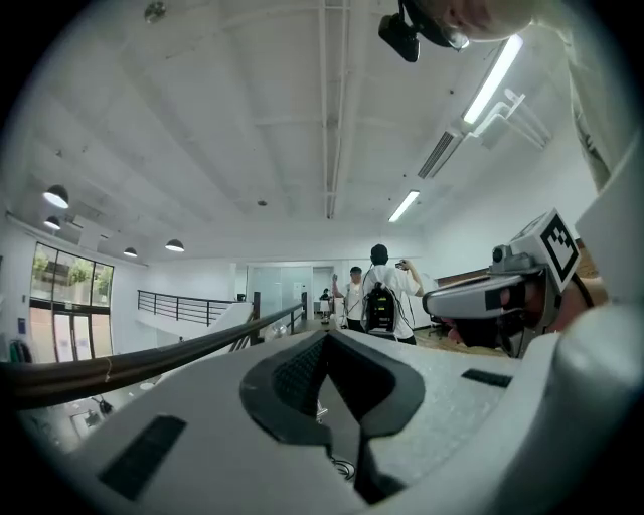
### Under 1 meter from the camera, the point at (x=343, y=120)?
No.

### 2 meters: is the point at (x=349, y=205) farther than that from the camera?
Yes.

### Which of the point at (x=230, y=237) and the point at (x=449, y=280) is at the front, depth-wise?
The point at (x=449, y=280).

